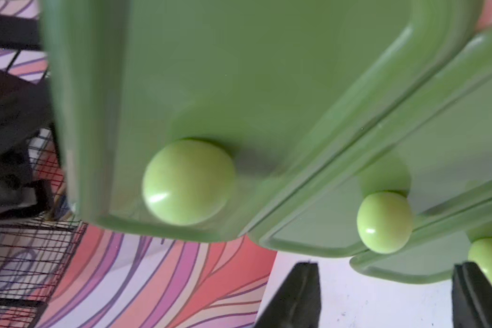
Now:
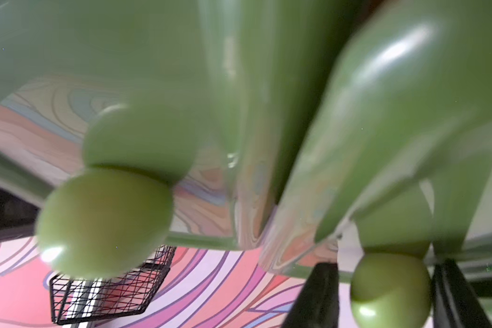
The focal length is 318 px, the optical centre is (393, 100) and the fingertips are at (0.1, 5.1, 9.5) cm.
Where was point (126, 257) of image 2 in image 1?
[210, 207]
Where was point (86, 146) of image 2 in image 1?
[181, 121]
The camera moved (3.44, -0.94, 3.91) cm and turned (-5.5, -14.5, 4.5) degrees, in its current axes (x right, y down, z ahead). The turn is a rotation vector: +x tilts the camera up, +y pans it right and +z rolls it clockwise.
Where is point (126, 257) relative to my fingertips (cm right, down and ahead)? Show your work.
In image 1: (210, 207)
Lens distortion: small
Corrected for the turn = (210, 207) rotated by (5.5, 14.5, -4.5) degrees = (315, 175)
Shift in x = 315 - 126 = 189 px
Pixels from centre = 315 - 393 = -78 px
Depth = (focal length * move right - pixels from centre * move ahead) / shift = (318 * 3.44 - (-78) * 3.91) / 189 = (1093.92 - (-304.98)) / 189 = 1398.9 / 189 = 7.4 cm
Right of the camera ≈ -6.2 cm
Down from the camera ≈ 3.4 cm
Offset = (right, down, depth) - fingertips = (-6.2, 3.4, 7.4) - (0.1, 5.1, 9.5) = (-6.3, -1.7, -2.1) cm
If I closed now, would that point be between the fingertips? no
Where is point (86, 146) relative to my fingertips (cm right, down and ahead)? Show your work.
In image 1: (181, 121)
Lens distortion: small
Corrected for the turn = (181, 121) rotated by (5.5, 14.5, -4.5) degrees = (284, 101)
Shift in x = 284 - 86 = 198 px
Pixels from centre = 284 - 393 = -109 px
Depth = (focal length * move right - pixels from centre * move ahead) / shift = (318 * 3.44 - (-109) * 3.91) / 198 = (1093.92 - (-426.19)) / 198 = 1520.11 / 198 = 7.7 cm
Right of the camera = (x - centre x) * depth / focal length = (86 - 393) * 7.7 / 318 = -7.4 cm
Down from the camera = (y - centre y) * depth / focal length = (146 - 100) * 7.7 / 318 = 1.1 cm
Offset = (right, down, depth) - fingertips = (-7.4, 1.1, 7.7) - (0.1, 5.1, 9.5) = (-7.5, -4.0, -1.8) cm
If I closed now, would that point be between the fingertips? no
